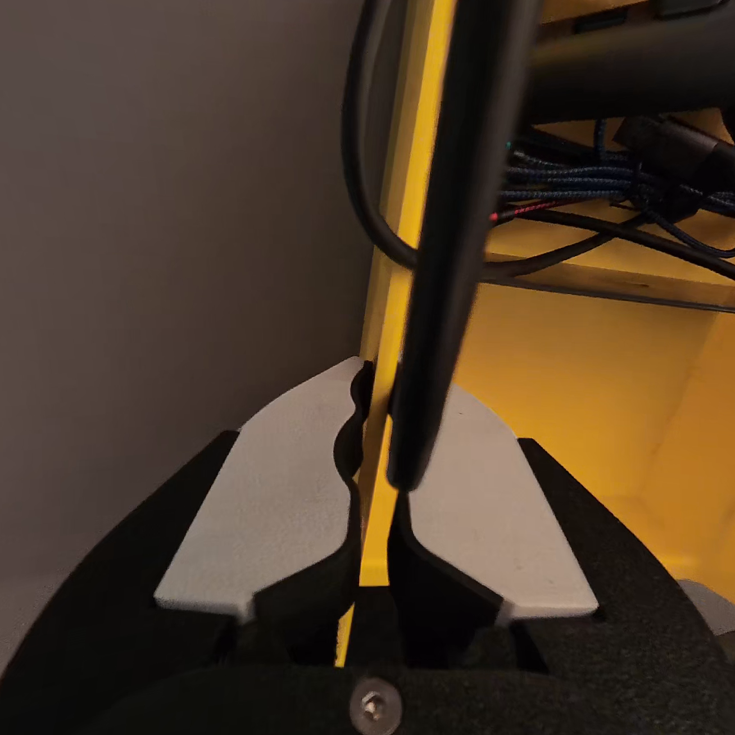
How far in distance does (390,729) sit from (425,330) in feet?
0.155

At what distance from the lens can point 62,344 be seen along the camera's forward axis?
0.643ft

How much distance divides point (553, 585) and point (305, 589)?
36 mm

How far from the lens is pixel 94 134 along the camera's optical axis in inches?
6.77

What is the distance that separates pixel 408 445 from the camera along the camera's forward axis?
72 mm

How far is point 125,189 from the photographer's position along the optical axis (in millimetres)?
179

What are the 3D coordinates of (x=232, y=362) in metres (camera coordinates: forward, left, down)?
(0.209, 0.061, -0.001)

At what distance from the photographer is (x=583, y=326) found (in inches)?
8.61

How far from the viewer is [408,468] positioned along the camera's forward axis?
0.075m

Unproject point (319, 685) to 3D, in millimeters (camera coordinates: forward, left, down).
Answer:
(49, 5, 36)

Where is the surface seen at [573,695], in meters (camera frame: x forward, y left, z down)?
(0.048, -0.023, 0.037)

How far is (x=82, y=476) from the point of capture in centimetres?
21.8

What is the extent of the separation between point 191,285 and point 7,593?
19.4 cm

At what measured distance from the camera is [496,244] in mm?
191

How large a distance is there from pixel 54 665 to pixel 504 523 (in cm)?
6.5

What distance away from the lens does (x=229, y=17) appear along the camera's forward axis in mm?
166

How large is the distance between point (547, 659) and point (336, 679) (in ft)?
0.089
